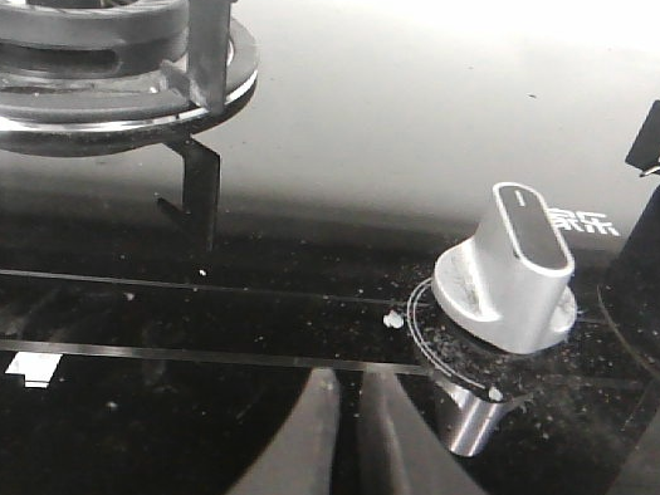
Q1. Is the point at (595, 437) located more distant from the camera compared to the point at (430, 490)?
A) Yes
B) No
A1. A) Yes

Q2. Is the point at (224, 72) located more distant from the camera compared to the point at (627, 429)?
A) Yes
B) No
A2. A) Yes

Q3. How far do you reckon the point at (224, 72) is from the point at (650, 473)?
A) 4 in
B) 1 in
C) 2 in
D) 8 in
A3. D) 8 in

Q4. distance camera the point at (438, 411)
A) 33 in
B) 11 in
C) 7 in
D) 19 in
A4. C) 7 in

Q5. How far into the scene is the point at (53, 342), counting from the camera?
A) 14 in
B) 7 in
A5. B) 7 in

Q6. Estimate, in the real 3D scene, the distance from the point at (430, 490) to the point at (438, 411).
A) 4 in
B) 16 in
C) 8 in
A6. A) 4 in

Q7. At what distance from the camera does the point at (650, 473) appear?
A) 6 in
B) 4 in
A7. A) 6 in

